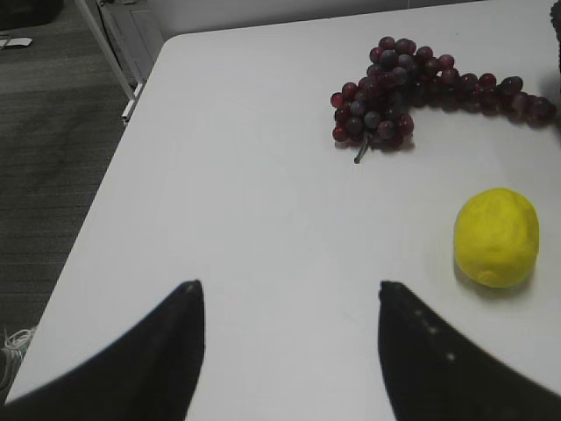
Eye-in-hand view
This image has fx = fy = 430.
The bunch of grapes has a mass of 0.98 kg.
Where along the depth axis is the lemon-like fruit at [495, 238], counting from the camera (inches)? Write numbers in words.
twelve inches
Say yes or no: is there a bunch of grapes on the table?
Yes
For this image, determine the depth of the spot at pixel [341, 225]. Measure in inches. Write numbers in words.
sixteen inches
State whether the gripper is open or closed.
Open
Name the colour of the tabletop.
The tabletop is white.
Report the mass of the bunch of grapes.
0.98 kg
